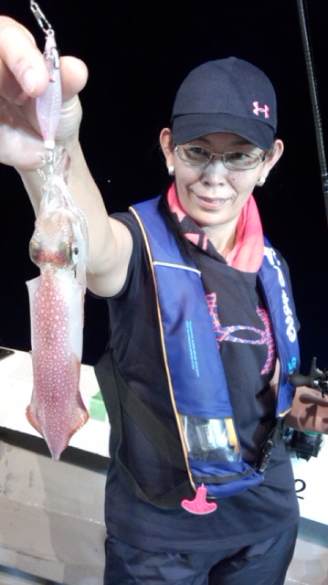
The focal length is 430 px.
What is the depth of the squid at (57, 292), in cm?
25.5
